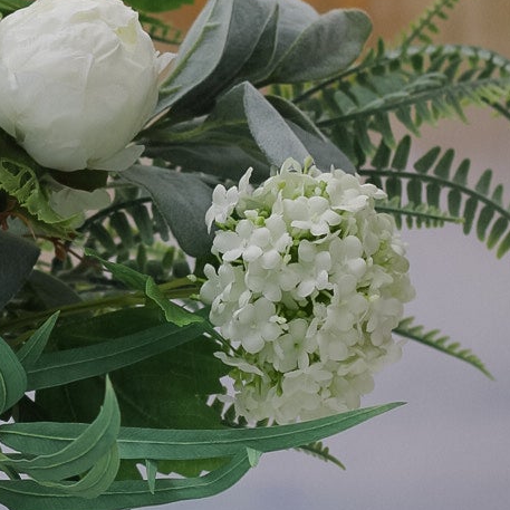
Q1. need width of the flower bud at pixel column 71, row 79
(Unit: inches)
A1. 3 inches

